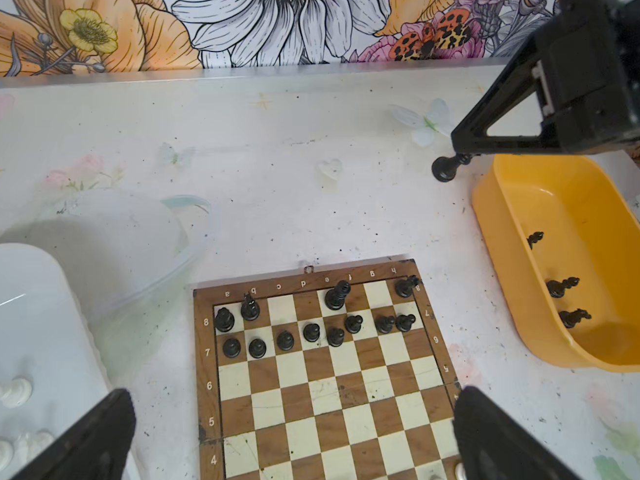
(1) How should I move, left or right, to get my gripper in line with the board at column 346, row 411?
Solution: Easy: right.
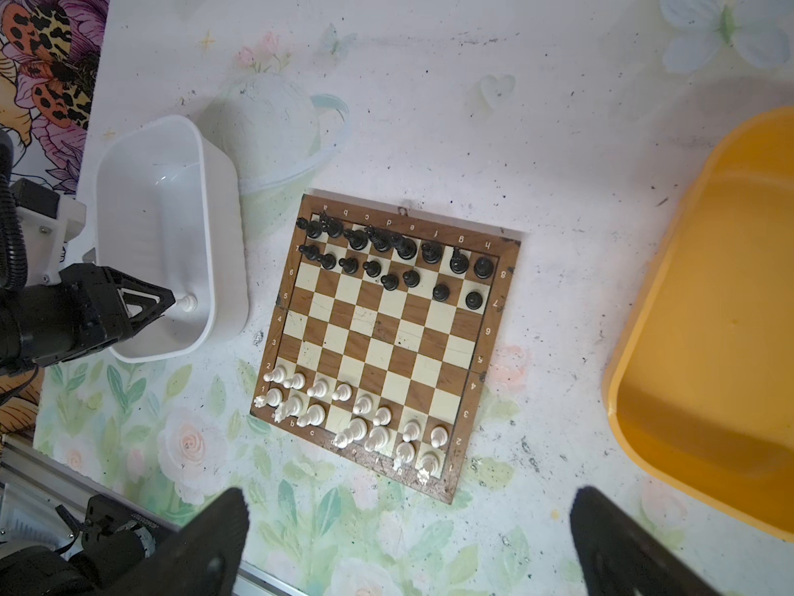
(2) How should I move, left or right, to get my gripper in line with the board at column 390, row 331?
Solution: Easy: left.
